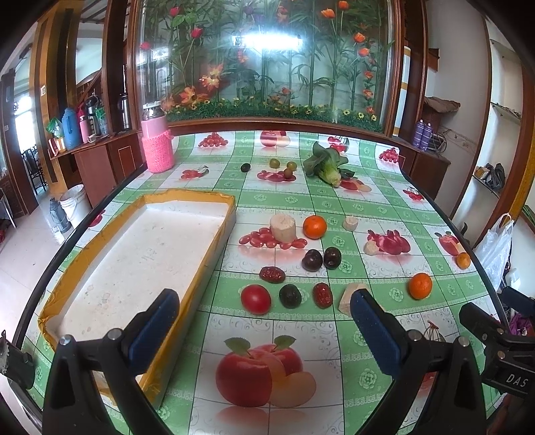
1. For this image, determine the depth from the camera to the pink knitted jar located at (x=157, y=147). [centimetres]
42.8
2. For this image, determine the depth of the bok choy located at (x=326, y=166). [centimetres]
43.1
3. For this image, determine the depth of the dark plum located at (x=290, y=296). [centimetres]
20.5
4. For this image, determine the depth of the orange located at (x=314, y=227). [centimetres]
28.4
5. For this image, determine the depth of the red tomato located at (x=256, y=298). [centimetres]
19.4
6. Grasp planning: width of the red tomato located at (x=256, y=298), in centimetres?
3.0
